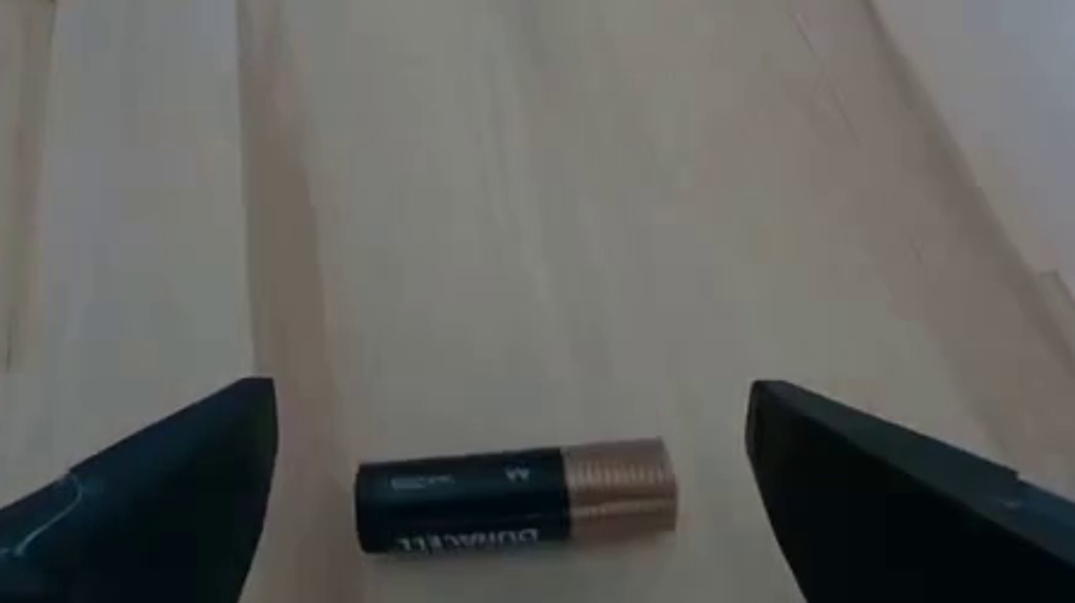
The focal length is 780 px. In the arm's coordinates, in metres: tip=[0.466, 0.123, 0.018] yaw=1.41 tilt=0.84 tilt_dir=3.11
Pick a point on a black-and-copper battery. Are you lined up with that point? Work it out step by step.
Black-and-copper battery: at (587, 491)
Going straight down, the gripper lands at: (512, 439)
Offset right in the picture ≈ 0.011 m
Offset up in the picture ≈ -0.008 m
Picture right, in the arm's axes = (cos(yaw), sin(yaw)) = (cos(1.41), sin(1.41)) = (0.160, 0.987)
Picture up, in the arm's axes = (-sin(yaw), cos(yaw)) = (-0.987, 0.160)
Move = offset right × picture right + offset up × picture up = 0.011 × (0.160, 0.987) + (-0.008) × (-0.987, 0.160) = (0.010, 0.010) m
New position = tip + move = (0.466, 0.123) + (0.010, 0.010) = (0.476, 0.133) m
Length of the move = √(0.010² + 0.010²) = 0.014 m
Lined up (within 0.02 m)? 0.014 < 0.02, so yes
